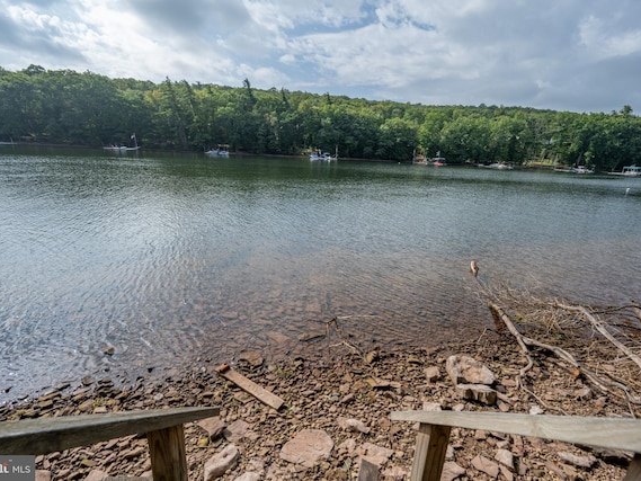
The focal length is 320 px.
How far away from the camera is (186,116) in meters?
75.1

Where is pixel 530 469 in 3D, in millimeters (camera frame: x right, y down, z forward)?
(2586, 2824, 4018)

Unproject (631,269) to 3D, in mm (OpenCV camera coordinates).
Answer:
(12530, 1181, 13155)

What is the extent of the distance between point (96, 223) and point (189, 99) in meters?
71.6

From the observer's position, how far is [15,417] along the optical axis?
5.11 m

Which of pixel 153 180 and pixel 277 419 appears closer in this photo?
pixel 277 419

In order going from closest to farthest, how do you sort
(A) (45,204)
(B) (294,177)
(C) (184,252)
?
(C) (184,252)
(A) (45,204)
(B) (294,177)

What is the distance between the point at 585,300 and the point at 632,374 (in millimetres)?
4464

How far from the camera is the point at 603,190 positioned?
4187cm

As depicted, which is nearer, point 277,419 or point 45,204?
point 277,419

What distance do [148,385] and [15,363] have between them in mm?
3034

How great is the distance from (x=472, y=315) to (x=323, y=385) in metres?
5.15

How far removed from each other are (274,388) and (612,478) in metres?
4.68

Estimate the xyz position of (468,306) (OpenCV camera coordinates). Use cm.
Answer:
(426, 192, 938)

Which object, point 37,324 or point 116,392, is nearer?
point 116,392

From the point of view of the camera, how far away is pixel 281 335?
7625 millimetres

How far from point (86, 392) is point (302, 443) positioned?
411 centimetres

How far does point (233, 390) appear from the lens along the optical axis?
18.6 ft

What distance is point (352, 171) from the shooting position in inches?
2080

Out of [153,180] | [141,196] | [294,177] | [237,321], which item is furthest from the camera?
[294,177]

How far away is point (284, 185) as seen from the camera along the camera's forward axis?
32.9 meters

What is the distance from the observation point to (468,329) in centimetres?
819

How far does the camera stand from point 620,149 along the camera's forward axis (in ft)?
264
